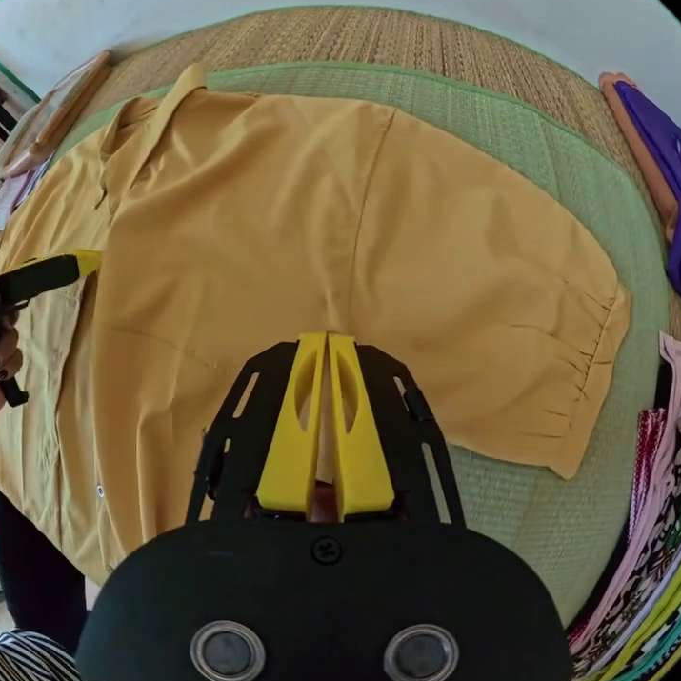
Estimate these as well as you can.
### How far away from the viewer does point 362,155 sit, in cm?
18.3 cm

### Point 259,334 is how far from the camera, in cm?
17.1 cm

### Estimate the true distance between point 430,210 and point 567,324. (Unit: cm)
13.3 cm

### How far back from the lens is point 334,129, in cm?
19.2 cm

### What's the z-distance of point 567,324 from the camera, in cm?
15.8 cm

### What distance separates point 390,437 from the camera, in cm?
7.5 cm

